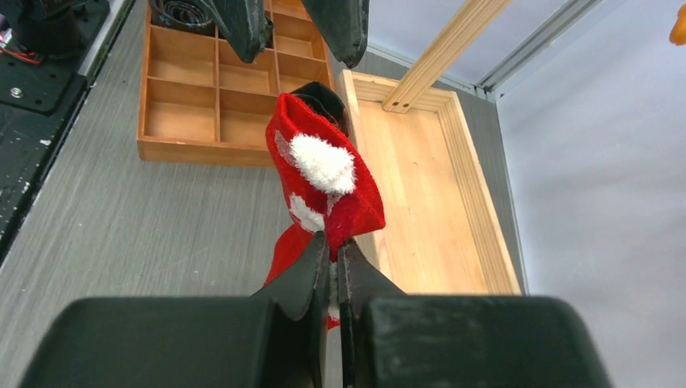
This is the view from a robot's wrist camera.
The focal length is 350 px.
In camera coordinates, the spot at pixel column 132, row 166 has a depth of 419 mm.
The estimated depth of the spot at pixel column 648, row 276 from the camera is 468 mm.
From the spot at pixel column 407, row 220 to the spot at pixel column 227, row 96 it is 319 mm.
